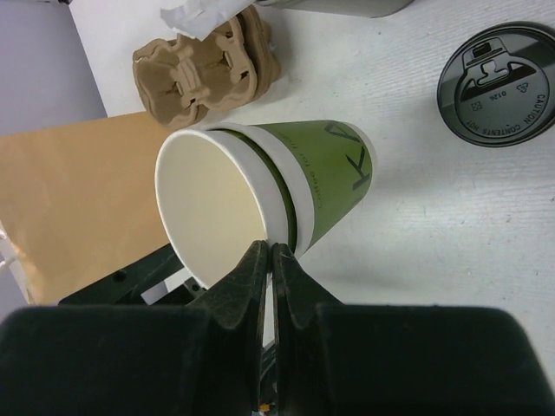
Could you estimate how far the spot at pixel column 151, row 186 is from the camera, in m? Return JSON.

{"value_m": 0.522}

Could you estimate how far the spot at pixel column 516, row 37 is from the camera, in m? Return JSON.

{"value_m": 0.230}

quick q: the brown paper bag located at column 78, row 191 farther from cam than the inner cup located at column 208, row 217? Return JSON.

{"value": true}

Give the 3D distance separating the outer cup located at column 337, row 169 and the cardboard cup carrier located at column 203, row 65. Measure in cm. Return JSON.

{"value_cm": 27.5}

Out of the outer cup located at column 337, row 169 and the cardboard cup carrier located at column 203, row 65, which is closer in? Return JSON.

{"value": "outer cup"}

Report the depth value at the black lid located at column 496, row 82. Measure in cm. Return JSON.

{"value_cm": 24.8}

